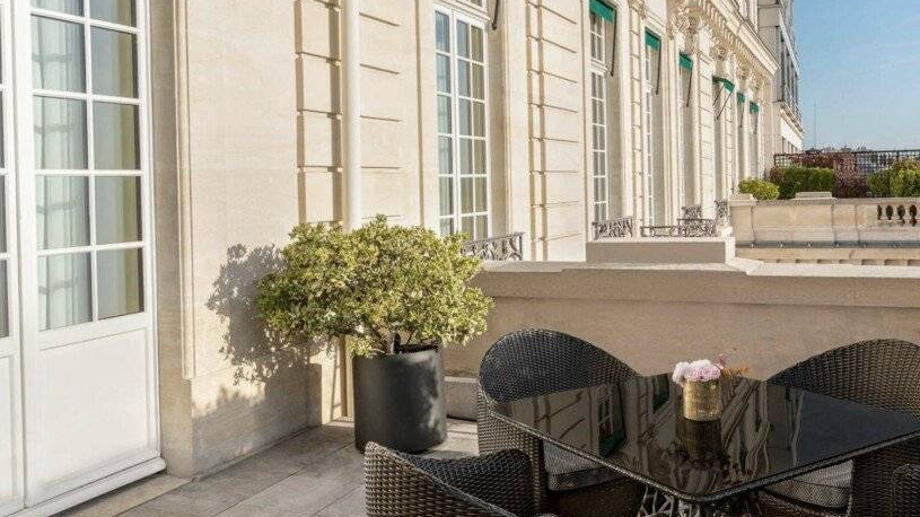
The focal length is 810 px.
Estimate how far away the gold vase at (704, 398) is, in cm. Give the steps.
Endpoints: (702, 380), (702, 422)
Real size ~ 14.3 cm
Size in the image = 422 - 380 = 42 px
Distance = focal length * real size / size in the image = 810 * 14.3 / 42 = 275.8 cm
